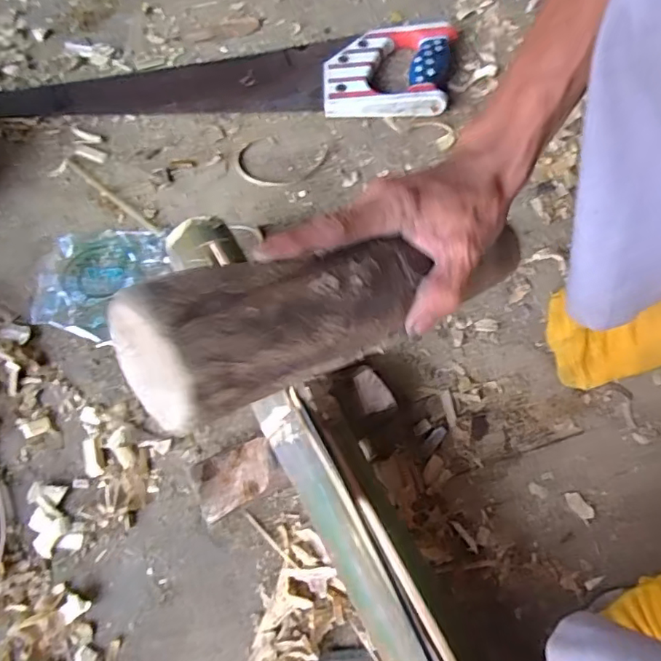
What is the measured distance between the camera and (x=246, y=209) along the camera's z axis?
526 mm

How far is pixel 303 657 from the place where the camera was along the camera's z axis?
0.387 meters

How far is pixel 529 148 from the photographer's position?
0.999 ft

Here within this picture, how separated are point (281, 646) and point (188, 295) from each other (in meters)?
0.289

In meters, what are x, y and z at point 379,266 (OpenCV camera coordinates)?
(0.025, -0.033, 0.280)

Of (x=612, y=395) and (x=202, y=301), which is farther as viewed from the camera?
(x=612, y=395)

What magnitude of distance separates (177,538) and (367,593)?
0.159m

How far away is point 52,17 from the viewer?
0.616 m

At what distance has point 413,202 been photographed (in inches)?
11.25

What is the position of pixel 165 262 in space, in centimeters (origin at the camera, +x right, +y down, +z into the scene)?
(-15.4, -6.4, 50.4)

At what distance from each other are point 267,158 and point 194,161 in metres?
0.075

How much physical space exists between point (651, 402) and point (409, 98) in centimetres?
35.9

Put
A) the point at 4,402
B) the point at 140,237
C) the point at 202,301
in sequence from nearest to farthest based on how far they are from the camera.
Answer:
the point at 202,301
the point at 4,402
the point at 140,237

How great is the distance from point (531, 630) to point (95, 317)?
0.426 m

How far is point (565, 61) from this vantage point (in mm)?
293

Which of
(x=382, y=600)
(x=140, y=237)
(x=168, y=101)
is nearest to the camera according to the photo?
(x=382, y=600)

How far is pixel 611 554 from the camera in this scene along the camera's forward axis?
1.383 feet

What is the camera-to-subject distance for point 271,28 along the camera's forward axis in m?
0.607

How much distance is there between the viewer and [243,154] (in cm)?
54.8

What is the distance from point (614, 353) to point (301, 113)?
0.378 meters

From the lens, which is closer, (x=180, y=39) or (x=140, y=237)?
(x=140, y=237)

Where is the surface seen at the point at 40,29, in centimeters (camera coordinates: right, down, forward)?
(-33.4, -34.7, 61.0)

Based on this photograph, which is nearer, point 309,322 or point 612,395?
point 309,322
